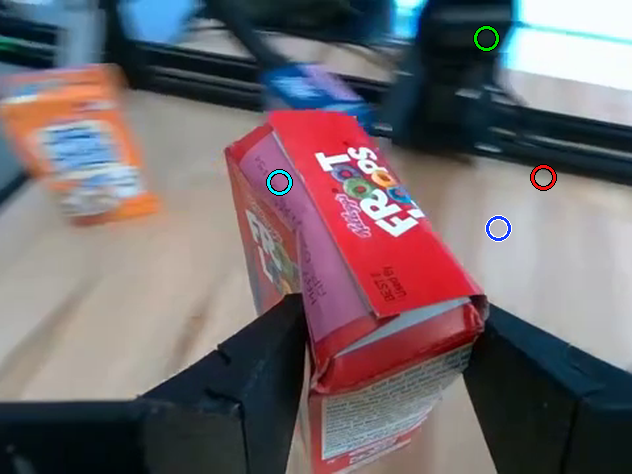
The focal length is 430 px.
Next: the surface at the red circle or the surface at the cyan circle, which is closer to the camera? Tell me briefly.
The surface at the cyan circle is closer.
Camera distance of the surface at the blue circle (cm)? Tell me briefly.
Estimated at 37.5 cm.
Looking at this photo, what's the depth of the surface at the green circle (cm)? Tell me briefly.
That's 34.1 cm.
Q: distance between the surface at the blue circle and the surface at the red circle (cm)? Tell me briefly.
Looks like 9.2 cm.
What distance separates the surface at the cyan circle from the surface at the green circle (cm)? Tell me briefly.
approx 32.2 cm
